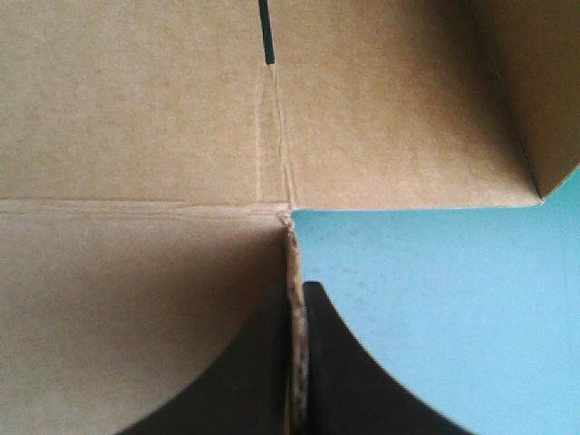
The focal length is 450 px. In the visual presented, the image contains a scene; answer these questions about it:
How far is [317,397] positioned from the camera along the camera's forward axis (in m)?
0.072

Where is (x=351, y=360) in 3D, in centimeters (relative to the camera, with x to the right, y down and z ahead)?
(1.1, 3.0, 8.2)

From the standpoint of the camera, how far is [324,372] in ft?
0.253

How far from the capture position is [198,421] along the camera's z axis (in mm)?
61

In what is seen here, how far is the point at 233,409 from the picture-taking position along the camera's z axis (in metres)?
0.065

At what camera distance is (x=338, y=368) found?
0.078 meters

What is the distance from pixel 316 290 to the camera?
11.0 cm

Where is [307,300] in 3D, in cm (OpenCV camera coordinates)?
(0.4, 2.4, 10.6)

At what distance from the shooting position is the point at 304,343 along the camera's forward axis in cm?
9.1

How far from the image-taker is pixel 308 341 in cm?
9.0

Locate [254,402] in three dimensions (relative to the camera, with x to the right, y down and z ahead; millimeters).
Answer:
(-5, 31, 67)

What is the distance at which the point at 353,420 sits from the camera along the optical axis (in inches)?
2.46

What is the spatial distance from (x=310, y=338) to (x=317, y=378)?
0.047ft
